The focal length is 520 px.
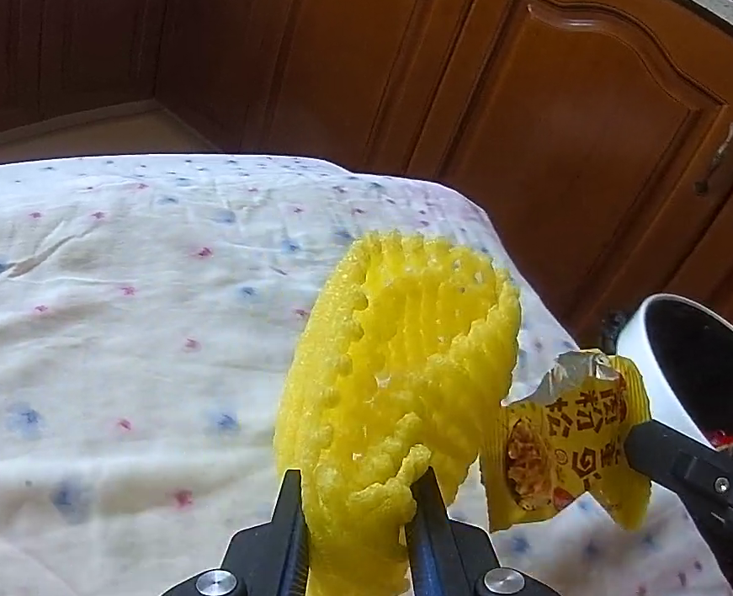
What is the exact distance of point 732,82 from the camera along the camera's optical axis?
49.8 centimetres

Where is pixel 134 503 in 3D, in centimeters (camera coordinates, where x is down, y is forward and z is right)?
(7.6, 17.6, -8.8)

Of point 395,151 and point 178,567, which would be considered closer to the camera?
point 178,567

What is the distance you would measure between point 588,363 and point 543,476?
44mm

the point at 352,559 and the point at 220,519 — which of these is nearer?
the point at 352,559

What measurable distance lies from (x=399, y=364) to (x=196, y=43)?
134.2 centimetres

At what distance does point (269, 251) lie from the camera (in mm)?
311

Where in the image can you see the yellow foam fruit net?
(394,366)

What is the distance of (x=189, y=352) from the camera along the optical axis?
0.784ft

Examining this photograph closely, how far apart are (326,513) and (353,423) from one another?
0.02 meters

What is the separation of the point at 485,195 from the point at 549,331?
1.744ft

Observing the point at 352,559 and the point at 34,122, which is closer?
the point at 352,559

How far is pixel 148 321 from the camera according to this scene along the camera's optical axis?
0.805 ft

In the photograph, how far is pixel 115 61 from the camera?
124.0cm

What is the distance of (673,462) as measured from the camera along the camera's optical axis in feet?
0.49

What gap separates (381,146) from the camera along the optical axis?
0.93 meters

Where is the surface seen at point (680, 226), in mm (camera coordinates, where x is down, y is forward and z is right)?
(-103, 614, 414)

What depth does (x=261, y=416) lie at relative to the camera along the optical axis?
22.6cm
